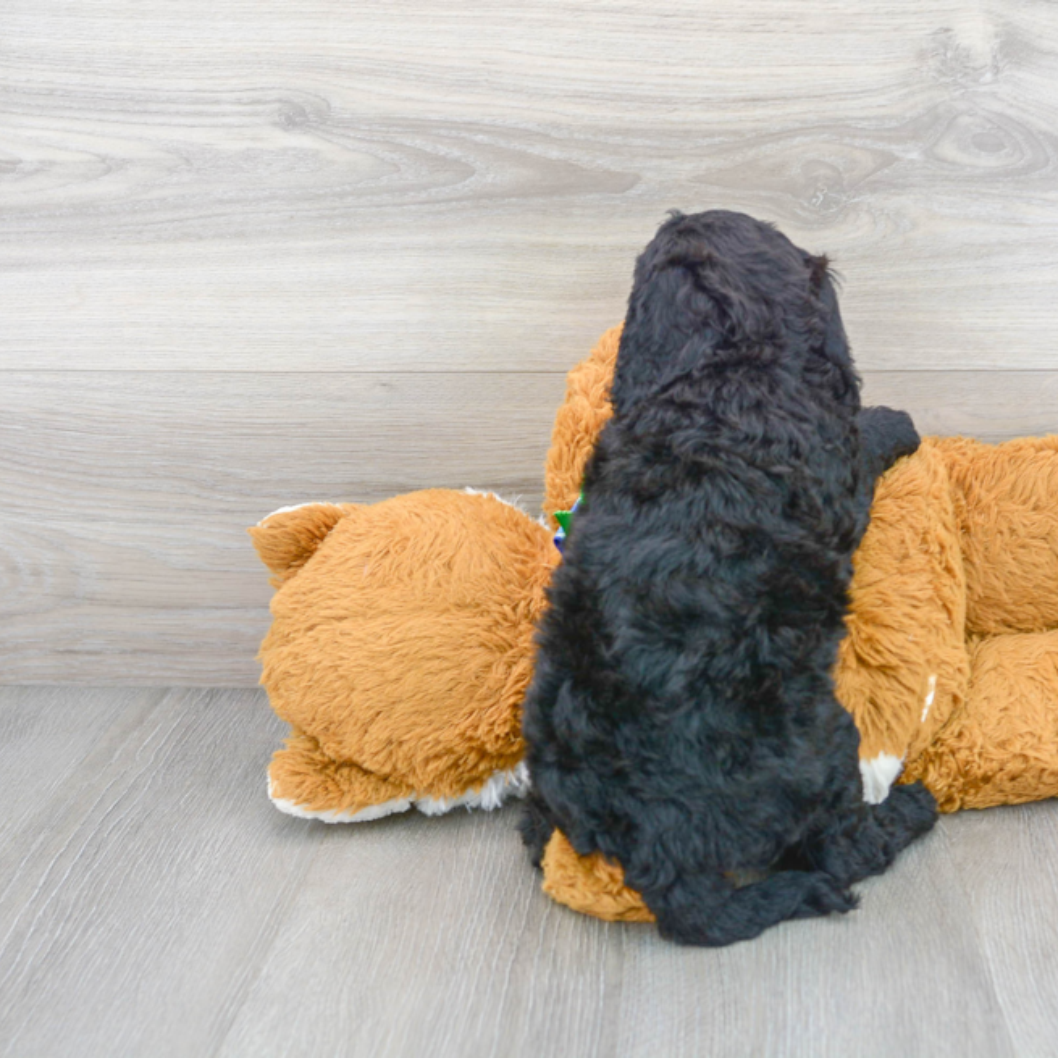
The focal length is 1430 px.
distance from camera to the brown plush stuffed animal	71.7cm.
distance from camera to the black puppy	64.1cm.
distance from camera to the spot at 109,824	77.7cm.
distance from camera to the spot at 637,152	81.0cm.
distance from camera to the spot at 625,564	65.0cm.
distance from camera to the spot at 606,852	65.4cm.
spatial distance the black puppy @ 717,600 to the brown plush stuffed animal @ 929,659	13.6cm.
